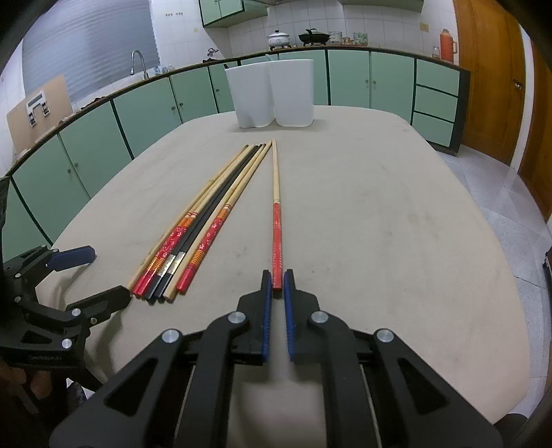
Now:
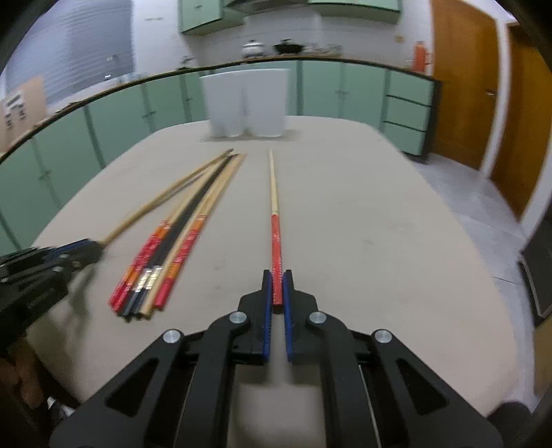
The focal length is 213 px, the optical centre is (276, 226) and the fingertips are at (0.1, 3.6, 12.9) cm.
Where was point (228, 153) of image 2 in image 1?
[255, 143]
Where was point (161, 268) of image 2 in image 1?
[184, 255]
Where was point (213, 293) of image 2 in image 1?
[232, 279]
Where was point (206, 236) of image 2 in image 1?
[229, 224]
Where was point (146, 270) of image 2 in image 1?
[170, 256]
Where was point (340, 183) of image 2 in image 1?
[364, 174]
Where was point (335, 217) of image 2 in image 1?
[355, 209]
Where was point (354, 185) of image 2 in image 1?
[378, 176]
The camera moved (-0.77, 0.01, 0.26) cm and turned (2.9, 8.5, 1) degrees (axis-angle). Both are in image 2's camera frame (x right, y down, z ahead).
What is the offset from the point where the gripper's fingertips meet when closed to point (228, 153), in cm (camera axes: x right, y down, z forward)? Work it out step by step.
In image 1: (255, 143)
Lens distortion: small
Without the rotation = (255, 143) rotated by (-2.9, -8.5, -1) degrees = (222, 154)
Parallax in x = 222 - 228 = -6 px, too small to triangulate
Depth: about 29.2 cm
Right of the camera: about -7.1 cm
Down from the camera: about -10.5 cm
Offset = (right, down, depth) - fingertips = (-7.1, -10.5, 29.2) - (0.1, 3.6, 12.9) = (-7.2, -14.1, 16.3) cm
Between the fingers? no
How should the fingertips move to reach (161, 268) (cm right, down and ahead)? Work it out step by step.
In image 1: (184, 255)
Lens distortion: too large to triangulate
Depth: about 13.5 cm
Right of the camera: about -8.3 cm
Down from the camera: about 3.1 cm
Offset = (right, down, depth) - fingertips = (-8.3, 3.1, 13.5) - (0.1, 3.6, 12.9) = (-8.4, -0.5, 0.6) cm
Between the fingers? no
